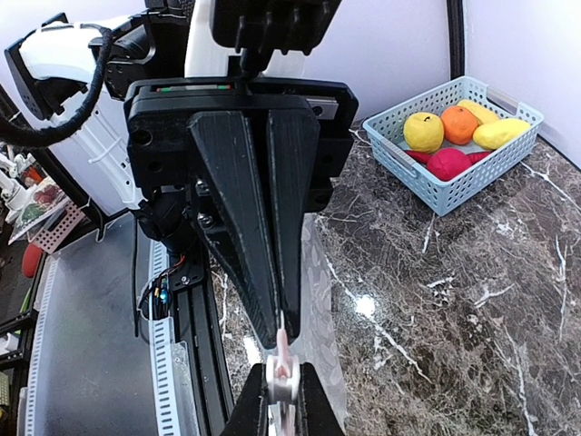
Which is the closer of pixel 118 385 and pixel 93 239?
pixel 118 385

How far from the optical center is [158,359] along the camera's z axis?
0.428 metres

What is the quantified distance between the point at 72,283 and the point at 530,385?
869 mm

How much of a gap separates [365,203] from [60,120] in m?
0.485

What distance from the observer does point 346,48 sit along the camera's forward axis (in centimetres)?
59.6

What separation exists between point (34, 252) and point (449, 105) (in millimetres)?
1899

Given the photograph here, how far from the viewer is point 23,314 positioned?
1.833 ft

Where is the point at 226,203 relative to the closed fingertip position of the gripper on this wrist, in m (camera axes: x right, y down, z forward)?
(-0.018, -0.057, 0.001)

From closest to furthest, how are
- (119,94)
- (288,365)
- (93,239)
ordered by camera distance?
(288,365)
(119,94)
(93,239)

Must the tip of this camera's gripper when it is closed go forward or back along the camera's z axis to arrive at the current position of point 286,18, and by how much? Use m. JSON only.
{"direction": "back", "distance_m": 0.019}

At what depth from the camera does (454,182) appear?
1.262ft

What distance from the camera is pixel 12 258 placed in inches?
93.78

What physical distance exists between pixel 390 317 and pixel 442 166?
0.771ft

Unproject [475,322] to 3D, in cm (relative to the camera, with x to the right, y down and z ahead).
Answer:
(24.6, 13.2, 33.0)

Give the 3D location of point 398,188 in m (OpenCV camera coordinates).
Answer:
(0.199, -0.052, 0.507)

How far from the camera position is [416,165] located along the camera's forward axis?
41.6cm

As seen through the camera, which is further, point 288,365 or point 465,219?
point 465,219

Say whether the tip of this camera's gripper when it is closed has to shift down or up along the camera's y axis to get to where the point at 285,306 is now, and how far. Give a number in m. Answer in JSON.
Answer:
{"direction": "up", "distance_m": 0.026}

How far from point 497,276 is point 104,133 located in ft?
1.902

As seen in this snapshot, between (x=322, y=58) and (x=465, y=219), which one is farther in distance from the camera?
(x=322, y=58)

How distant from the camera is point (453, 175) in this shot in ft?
1.359

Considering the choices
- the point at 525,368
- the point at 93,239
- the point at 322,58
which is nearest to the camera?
the point at 525,368

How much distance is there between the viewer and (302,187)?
102 millimetres

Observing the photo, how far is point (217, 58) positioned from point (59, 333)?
687 mm

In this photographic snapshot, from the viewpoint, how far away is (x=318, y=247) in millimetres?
482

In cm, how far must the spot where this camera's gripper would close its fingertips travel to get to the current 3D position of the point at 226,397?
33.6

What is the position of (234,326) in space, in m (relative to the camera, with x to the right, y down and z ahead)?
(-0.069, 0.158, 0.433)
